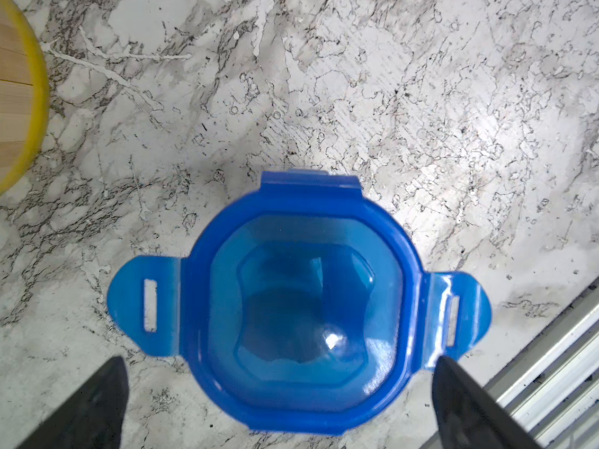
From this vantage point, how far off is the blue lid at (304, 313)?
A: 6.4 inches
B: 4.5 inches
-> B
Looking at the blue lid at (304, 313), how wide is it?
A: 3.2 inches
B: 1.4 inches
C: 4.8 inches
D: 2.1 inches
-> A
